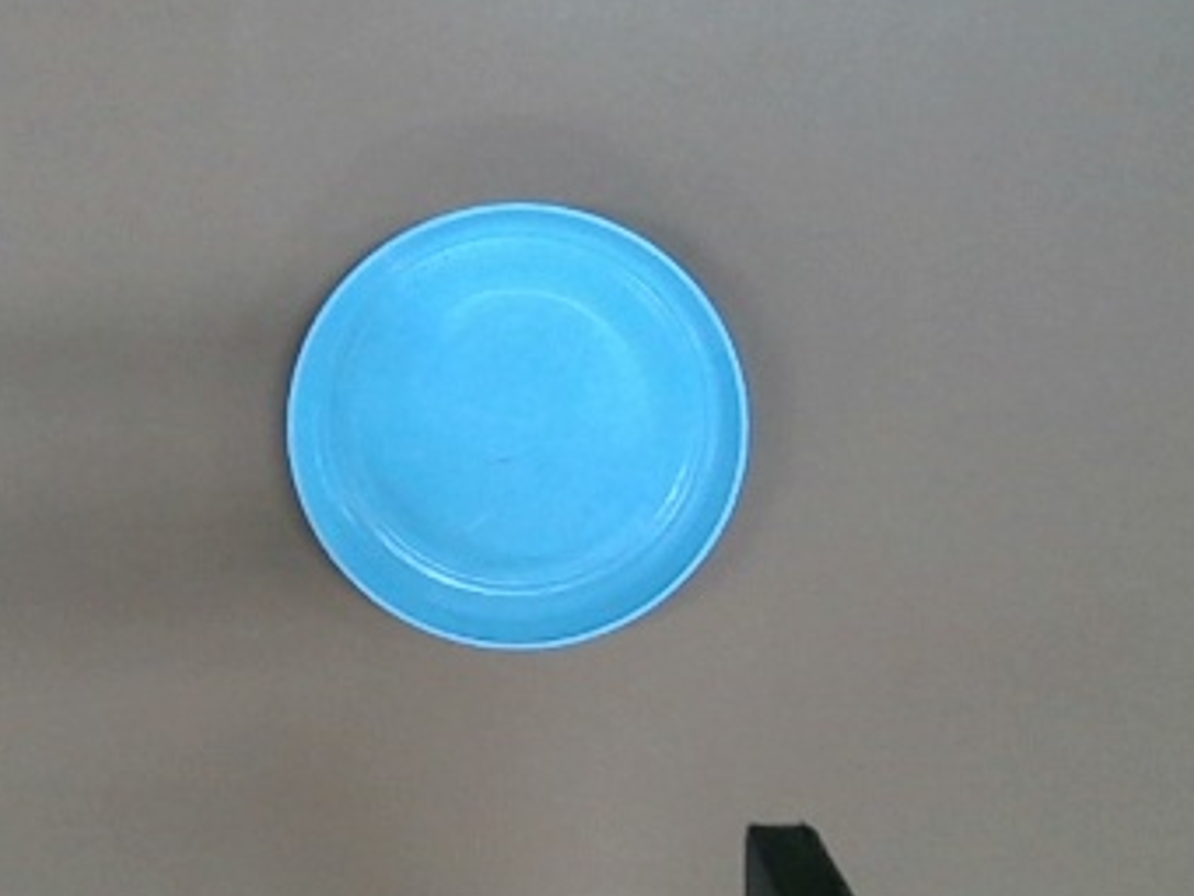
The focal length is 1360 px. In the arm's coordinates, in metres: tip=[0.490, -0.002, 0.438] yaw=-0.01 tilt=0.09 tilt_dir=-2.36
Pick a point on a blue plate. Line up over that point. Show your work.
Blue plate: pixel (516, 404)
Where the gripper would land: (466, 313)
Error right in the picture ≈ 0.021 m
Error up in the picture ≈ -0.041 m
Picture right, in the arm's axes = (cos(yaw), sin(yaw)) = (cos(-0.01), sin(-0.01)) = (1.000, -0.010)
Picture up, in the arm's axes = (-sin(yaw), cos(yaw)) = (0.010, 1.000)
Move = error right × picture right + error up × picture up = 0.021 × (1.000, -0.010) + (-0.041) × (0.010, 1.000) = (0.021, -0.041) m
New position = tip + move = (0.490, -0.002) + (0.021, -0.041) = (0.511, -0.043) m
Distance to move = √(0.021² + (-0.041)²) = 0.046 m
Already lined up (within 0.02 m)? 0.046 ≥ 0.02, so no
